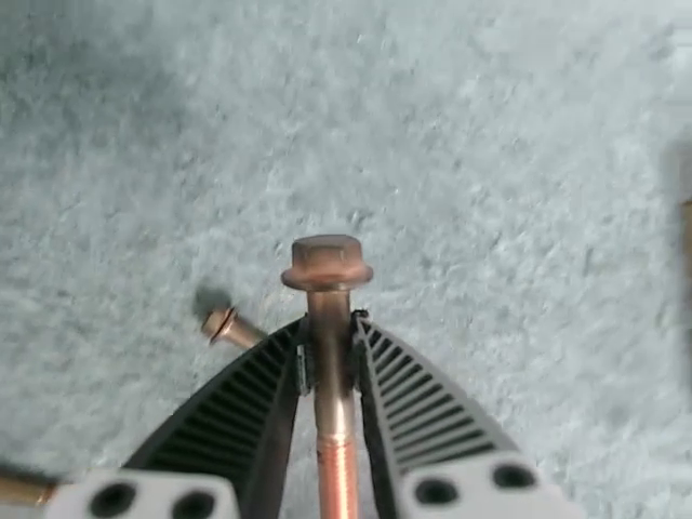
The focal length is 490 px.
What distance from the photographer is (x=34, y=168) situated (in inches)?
8.85

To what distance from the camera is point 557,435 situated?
0.28 m

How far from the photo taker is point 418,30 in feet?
0.88

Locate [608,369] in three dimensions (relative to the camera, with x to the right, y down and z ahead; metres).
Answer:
(0.151, 0.064, 0.285)

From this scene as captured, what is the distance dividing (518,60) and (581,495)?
0.25 meters

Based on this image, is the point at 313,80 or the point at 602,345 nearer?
the point at 313,80

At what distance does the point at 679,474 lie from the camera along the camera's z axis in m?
0.29

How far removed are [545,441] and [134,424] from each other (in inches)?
8.50

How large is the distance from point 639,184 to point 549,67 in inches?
3.50

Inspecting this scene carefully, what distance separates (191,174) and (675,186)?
28.4cm

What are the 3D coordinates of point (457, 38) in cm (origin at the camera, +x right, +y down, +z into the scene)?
(6.1, -12.2, 27.3)

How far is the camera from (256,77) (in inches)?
9.78

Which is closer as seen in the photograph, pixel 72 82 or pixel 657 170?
pixel 72 82

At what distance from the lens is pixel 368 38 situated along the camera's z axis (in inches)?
10.30

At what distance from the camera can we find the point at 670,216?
299mm

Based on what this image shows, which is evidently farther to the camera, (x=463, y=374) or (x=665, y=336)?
(x=665, y=336)

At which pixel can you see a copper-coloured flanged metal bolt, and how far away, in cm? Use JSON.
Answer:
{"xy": [325, 270], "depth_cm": 11.4}

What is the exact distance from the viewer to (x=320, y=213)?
0.830 ft
